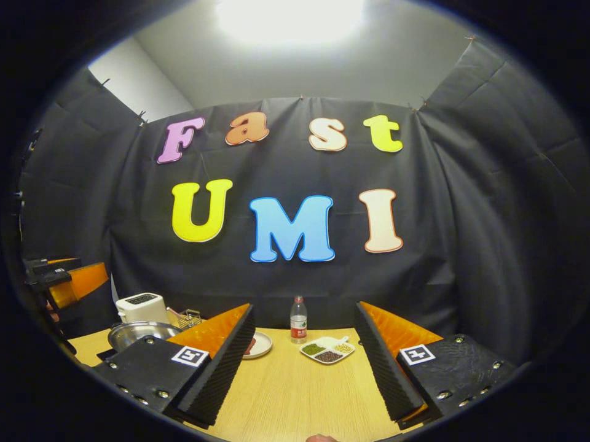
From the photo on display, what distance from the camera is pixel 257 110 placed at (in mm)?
941

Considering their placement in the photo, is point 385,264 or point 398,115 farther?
point 398,115

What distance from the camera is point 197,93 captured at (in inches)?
72.38

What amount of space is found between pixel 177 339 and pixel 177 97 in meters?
3.029

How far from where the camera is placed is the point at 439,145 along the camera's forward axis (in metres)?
0.704

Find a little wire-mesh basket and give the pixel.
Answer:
(189, 318)

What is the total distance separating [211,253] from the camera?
31.74 inches

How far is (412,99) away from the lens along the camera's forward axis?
1.832 metres

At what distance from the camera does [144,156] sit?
857mm

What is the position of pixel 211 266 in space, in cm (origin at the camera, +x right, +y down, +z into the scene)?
(-37.3, 22.7, 79.4)

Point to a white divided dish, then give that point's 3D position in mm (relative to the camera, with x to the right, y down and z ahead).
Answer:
(328, 350), at (108, 495, 519)

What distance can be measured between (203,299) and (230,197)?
1.789 feet

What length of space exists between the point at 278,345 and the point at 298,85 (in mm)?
2796

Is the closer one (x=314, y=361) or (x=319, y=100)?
(x=314, y=361)

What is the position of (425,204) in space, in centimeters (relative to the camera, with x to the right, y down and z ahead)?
(57.2, -8.8, 72.5)

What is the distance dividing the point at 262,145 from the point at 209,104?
2.131 meters

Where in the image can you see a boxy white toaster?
[141,307]

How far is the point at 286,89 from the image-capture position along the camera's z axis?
200.2 centimetres

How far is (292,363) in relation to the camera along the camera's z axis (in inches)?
18.52

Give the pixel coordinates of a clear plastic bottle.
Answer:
[298, 320]

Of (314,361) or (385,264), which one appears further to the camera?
(385,264)
